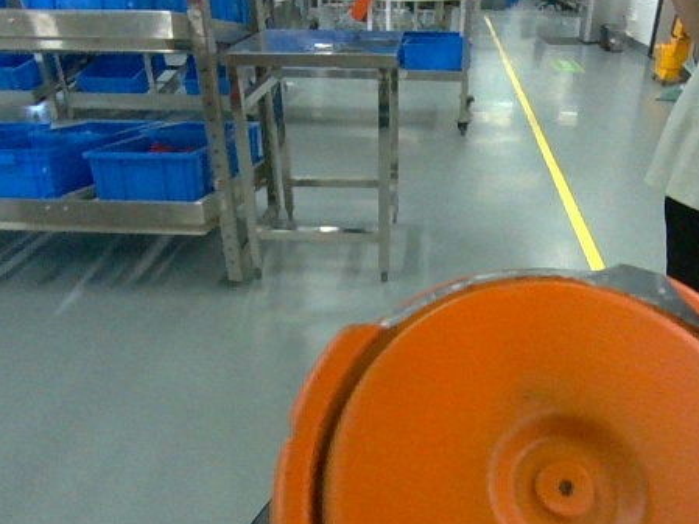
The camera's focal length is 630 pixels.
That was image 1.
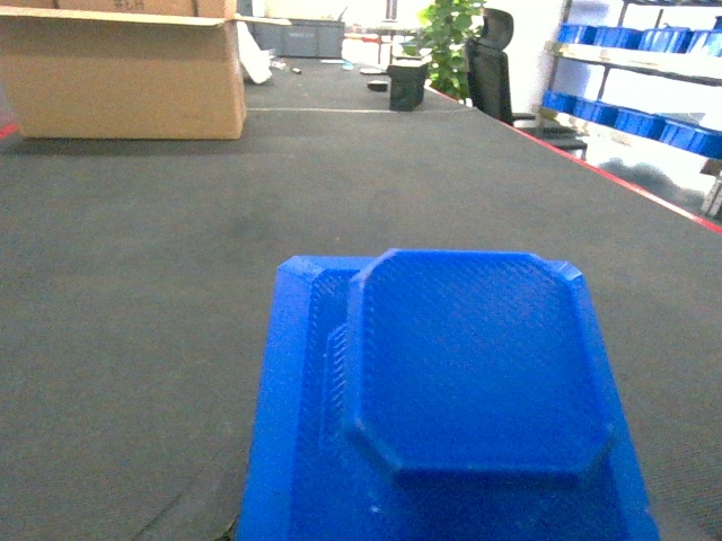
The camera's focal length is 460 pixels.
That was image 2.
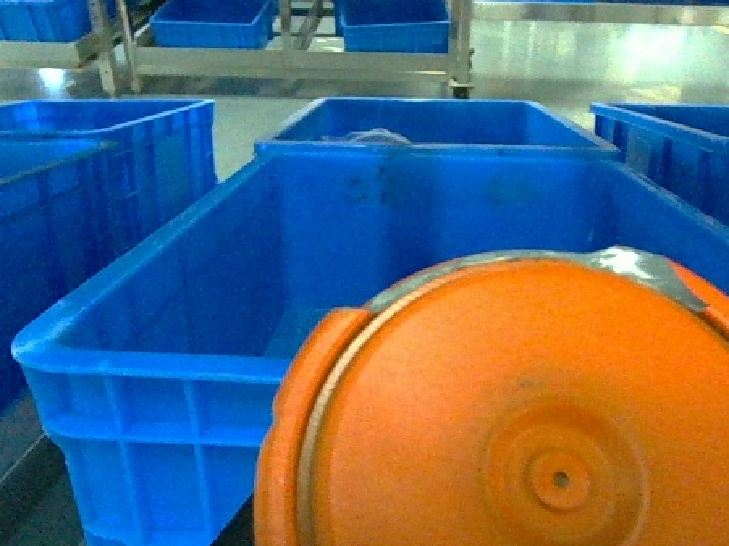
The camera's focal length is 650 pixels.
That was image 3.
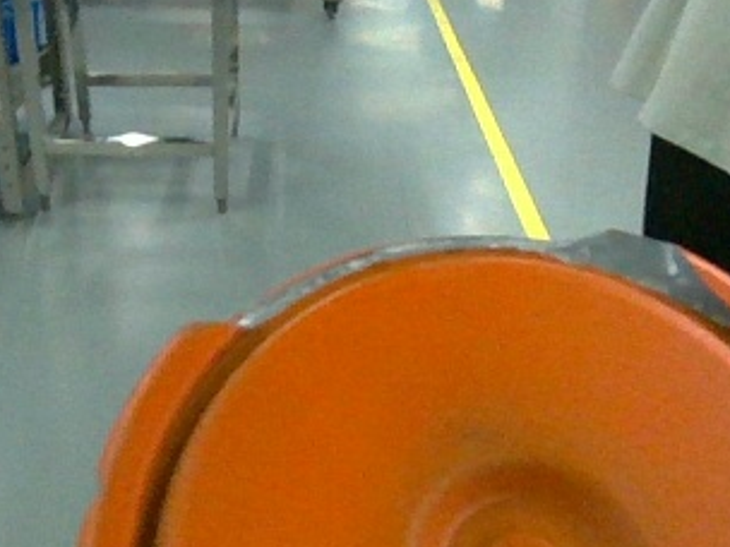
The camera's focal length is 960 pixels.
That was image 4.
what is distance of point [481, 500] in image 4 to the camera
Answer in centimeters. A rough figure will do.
8 centimeters.
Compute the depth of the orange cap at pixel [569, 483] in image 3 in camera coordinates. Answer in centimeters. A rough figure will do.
7 centimeters.
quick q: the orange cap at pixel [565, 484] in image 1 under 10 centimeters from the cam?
Yes.
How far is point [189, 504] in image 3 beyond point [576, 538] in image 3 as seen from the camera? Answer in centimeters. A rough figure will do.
16 centimeters.
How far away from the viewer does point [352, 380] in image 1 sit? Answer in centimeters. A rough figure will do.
7 centimeters.
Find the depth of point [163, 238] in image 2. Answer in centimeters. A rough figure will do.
61 centimeters.
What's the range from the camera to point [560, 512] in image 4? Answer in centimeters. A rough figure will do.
8 centimeters.
